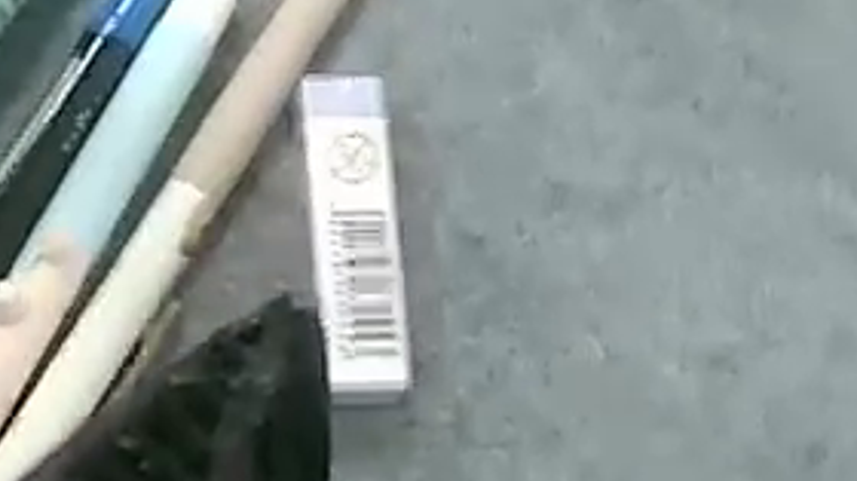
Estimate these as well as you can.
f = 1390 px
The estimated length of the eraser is 61 millimetres.
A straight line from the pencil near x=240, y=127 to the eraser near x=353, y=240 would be 32 millimetres long.
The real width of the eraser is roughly 16 millimetres.
